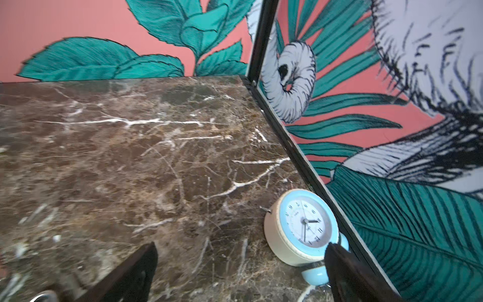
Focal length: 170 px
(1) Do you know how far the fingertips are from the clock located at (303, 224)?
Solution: 14cm away.
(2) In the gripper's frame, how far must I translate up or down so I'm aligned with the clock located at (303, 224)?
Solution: The gripper should go 8cm down.
